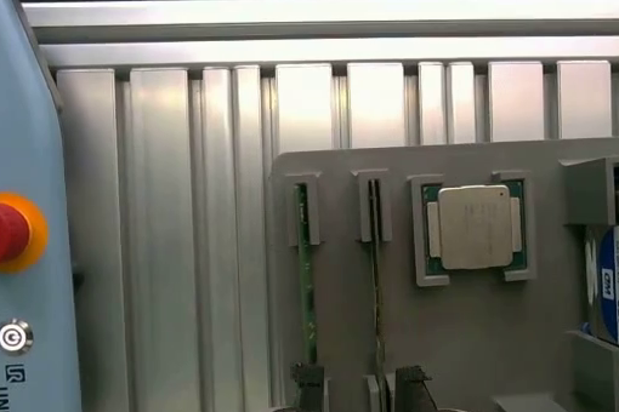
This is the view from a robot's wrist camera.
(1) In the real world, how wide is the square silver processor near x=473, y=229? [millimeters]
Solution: 38 millimeters
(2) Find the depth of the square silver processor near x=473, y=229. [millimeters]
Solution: 248 millimeters
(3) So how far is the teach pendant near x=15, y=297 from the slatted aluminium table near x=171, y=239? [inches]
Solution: 3.0 inches
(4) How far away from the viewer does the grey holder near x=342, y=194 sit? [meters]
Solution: 0.259 meters
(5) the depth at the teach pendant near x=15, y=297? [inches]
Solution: 8.8 inches
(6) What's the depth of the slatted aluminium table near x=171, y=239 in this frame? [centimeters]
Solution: 26.3 centimeters
